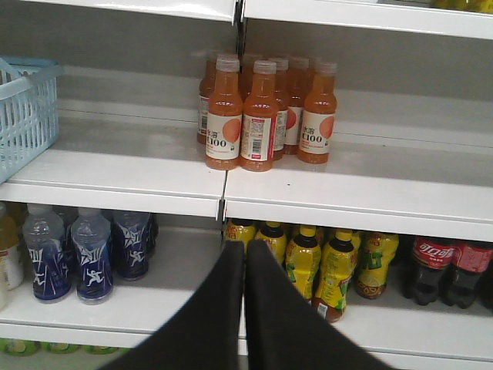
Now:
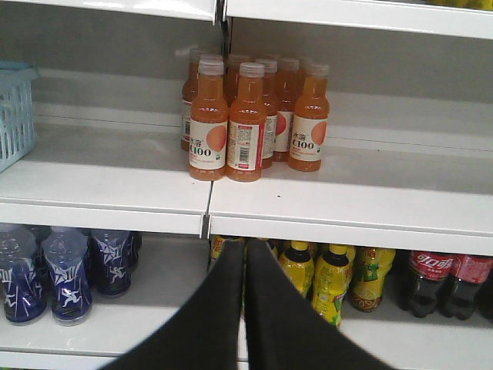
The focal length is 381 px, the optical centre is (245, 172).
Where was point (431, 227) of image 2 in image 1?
[431, 213]
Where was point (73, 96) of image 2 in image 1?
[96, 92]
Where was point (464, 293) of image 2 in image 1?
[464, 282]
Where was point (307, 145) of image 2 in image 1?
[316, 138]
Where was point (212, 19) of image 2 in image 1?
[230, 20]
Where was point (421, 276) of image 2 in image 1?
[423, 265]
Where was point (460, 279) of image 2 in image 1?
[460, 268]
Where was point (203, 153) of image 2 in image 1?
[219, 143]
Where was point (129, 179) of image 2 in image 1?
[151, 168]
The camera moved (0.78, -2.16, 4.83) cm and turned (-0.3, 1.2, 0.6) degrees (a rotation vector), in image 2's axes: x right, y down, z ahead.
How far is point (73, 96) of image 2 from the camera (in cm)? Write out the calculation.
Same point in image 1: (96, 92)
Lens distortion: small
Corrected for the turn = (96, 92) rotated by (0.3, -1.2, -0.6) degrees = (86, 91)
Disparity in x = 86 - 73 = 13 px
Pixels from centre = 86 - 245 = -159 px
Depth = (focal length * move right - pixels from centre * move ahead) / disparity = (381 * 0.78 - (-159) * 4.83) / 13 = (297.18 - (-767.97)) / 13 = 1065.15 / 13 = 81.9 cm
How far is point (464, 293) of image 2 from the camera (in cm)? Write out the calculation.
Same point in image 1: (464, 282)
Lens distortion: small
Corrected for the turn = (464, 282) rotated by (0.3, -1.2, -0.6) degrees = (454, 276)
Disparity in y = 276 - 293 = -17 px
Pixels from centre = 276 - 172 = 104 px
Depth = (focal length * move down - pixels from centre * move ahead) / disparity = (381 * (-2.16) - 104 * 4.83) / (-17) = (-822.96 - 502.32) / (-17) = -1325.28 / (-17) = 78.0 cm
